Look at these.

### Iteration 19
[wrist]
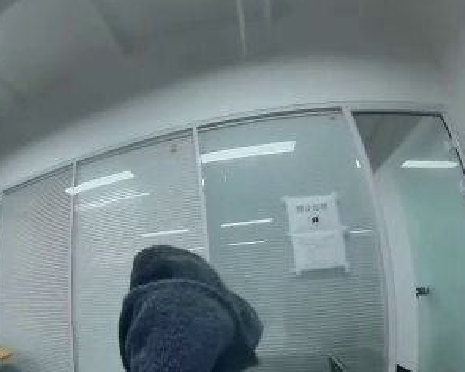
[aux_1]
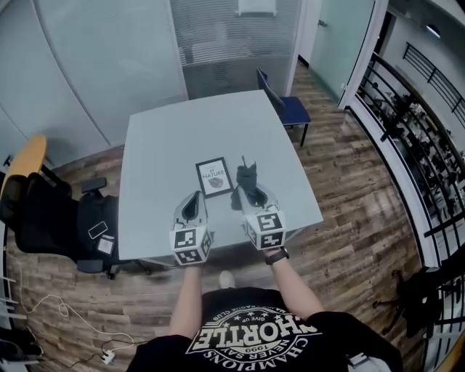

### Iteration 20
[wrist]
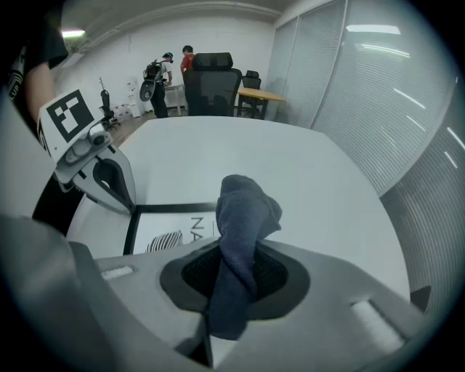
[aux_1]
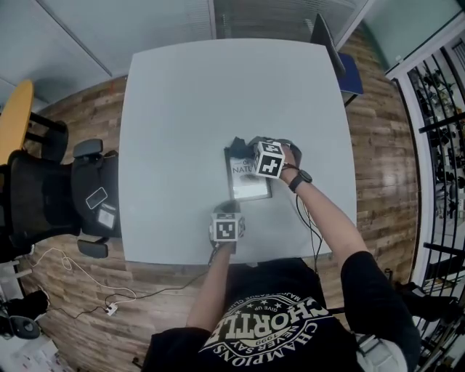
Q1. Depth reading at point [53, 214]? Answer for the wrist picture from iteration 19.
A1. ~1.8 m

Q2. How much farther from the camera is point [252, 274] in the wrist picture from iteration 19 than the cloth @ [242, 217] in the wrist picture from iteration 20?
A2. 1.4 m

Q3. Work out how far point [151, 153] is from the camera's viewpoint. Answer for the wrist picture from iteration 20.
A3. ~0.3 m

